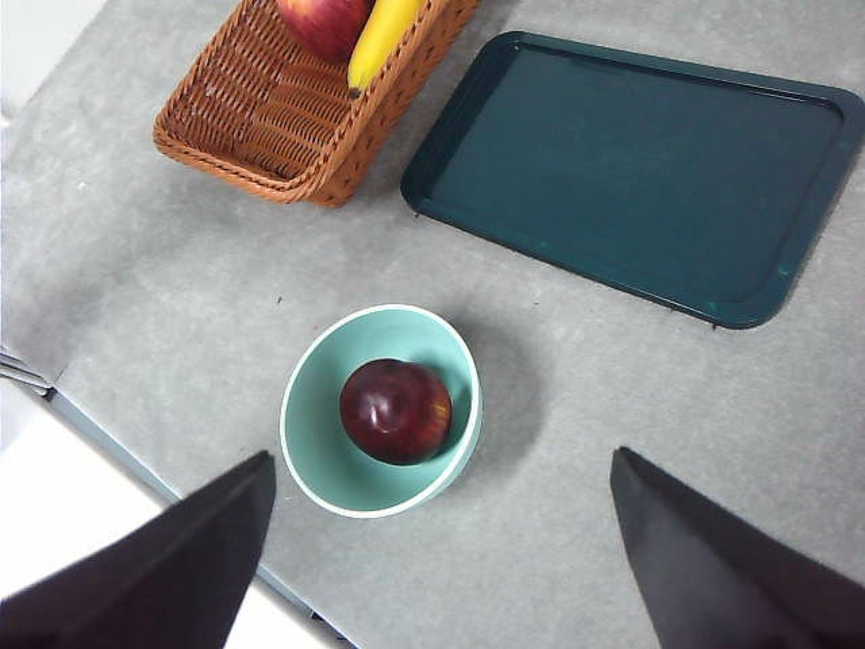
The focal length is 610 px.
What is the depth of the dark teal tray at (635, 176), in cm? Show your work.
Physical span ≈ 26.9 cm
Edge pixels: (457, 88), (824, 224)
Span in the image = √((824 − 457)² + (224 − 88)²) = 391 px
Depth = focal length × physical span / span in the image = 610 × 26.9 / 391 = 42.0 cm
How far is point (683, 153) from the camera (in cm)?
38.4
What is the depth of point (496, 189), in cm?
42.5
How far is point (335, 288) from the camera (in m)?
0.45
